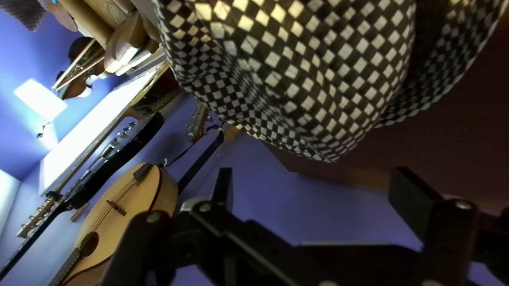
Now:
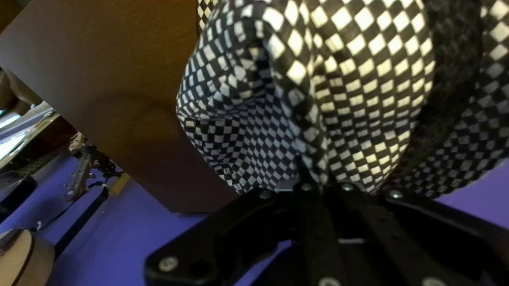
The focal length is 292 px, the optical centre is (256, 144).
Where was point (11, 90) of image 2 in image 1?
[144, 29]
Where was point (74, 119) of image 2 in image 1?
hidden
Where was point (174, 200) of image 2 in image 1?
[294, 160]
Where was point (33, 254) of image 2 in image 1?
[161, 190]
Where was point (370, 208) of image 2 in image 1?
on the gripper
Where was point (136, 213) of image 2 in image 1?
[250, 163]
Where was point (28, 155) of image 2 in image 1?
[157, 91]
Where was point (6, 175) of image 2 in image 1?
[142, 109]
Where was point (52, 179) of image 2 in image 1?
[176, 115]
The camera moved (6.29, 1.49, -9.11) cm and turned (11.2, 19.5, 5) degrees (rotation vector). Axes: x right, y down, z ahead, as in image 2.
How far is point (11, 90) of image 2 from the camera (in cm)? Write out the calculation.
In image 1: (144, 29)
Lens distortion: small
With the camera's turn undone = (144, 29) rotated by (-11.2, -19.5, -5) degrees = (9, 90)
Shift in x = 9 - 11 = -2 px, too small to triangulate
Depth by eye ≈ 195.1 cm
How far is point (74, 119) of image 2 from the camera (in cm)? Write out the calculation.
In image 1: hidden, so can't triangulate
Depth by eye ≈ 45.0 cm
